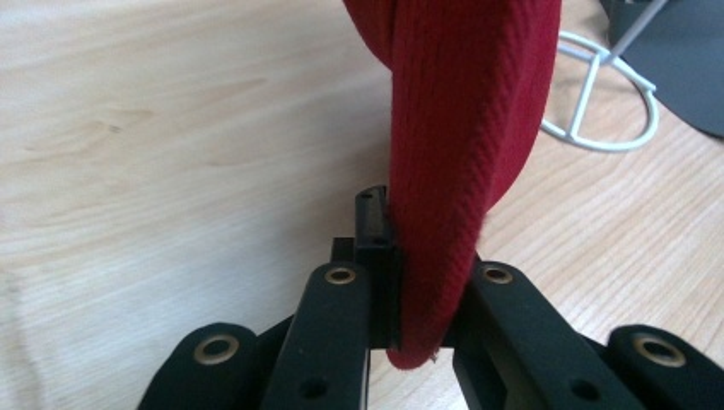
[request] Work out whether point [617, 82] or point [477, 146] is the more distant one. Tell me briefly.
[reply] I think point [617, 82].
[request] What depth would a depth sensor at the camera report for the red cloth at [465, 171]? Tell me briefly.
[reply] Its depth is about 0.066 m.
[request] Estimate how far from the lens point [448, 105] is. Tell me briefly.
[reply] 0.064 m from the camera.
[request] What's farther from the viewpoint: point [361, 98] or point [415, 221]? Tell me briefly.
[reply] Point [361, 98].
